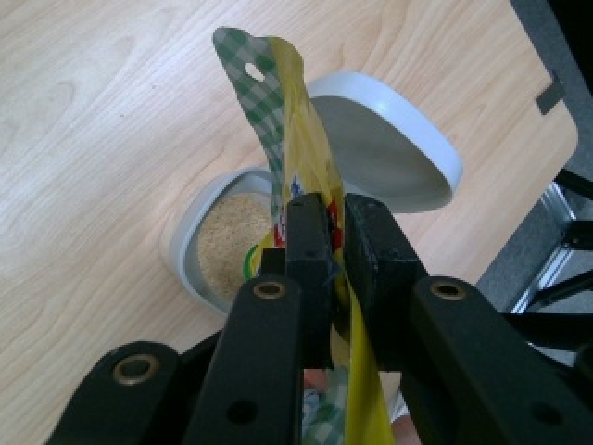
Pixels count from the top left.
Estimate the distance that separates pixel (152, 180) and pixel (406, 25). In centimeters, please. 25.8 cm.
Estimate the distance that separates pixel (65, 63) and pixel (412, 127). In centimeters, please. 22.8 cm.
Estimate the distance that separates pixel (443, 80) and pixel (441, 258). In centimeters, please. 16.6 cm.
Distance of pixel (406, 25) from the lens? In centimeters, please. 35.6 cm.
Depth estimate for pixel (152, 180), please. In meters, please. 0.274 m.
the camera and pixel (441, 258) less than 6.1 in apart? Nope.
